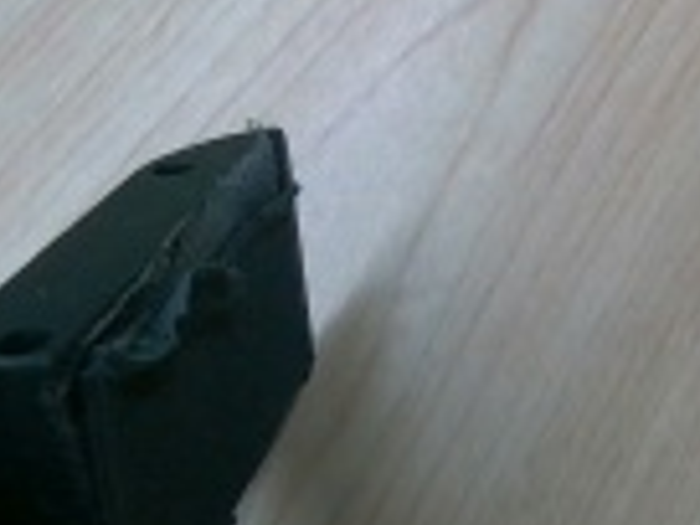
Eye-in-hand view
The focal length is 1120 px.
The Euclidean distance from the surface at (x=558, y=136) to the surface at (x=645, y=115) measures 9 mm.
The estimated depth of the surface at (x=558, y=136) from the camera is 110 mm.
The surface at (x=434, y=259) has a depth from the camera of 108 mm.
The depth of the surface at (x=645, y=115) is 109 mm.
For the surface at (x=79, y=491) versus the surface at (x=537, y=141), the deeper object is the surface at (x=537, y=141).
From where the picture was taken, the surface at (x=434, y=182) is about 111 mm away.
The surface at (x=512, y=491) has a depth from the camera of 98 mm.
